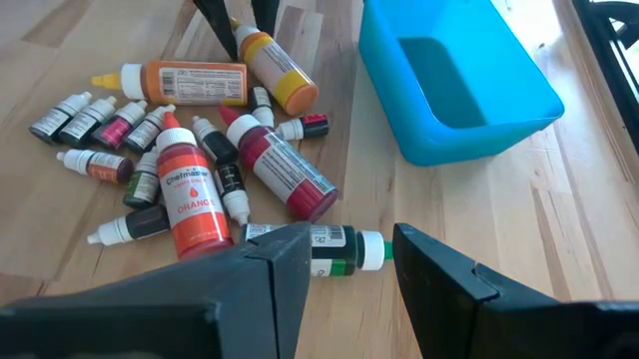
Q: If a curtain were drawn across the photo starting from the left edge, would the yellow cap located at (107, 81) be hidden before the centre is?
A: yes
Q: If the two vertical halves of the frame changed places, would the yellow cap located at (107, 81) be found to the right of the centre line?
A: yes
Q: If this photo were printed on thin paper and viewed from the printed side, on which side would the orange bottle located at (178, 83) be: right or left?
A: left
